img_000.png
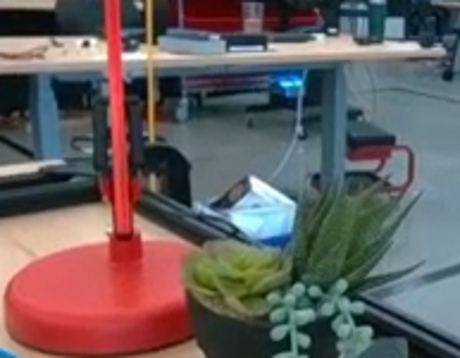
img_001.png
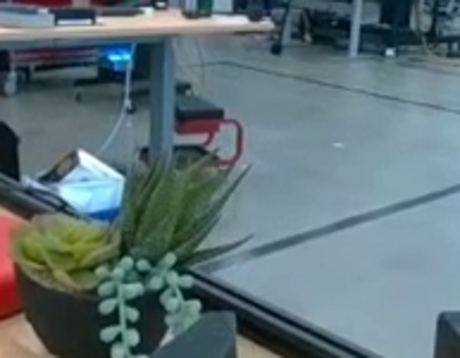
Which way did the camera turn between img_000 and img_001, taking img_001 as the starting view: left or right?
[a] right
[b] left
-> b
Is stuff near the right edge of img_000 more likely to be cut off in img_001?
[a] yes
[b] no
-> b
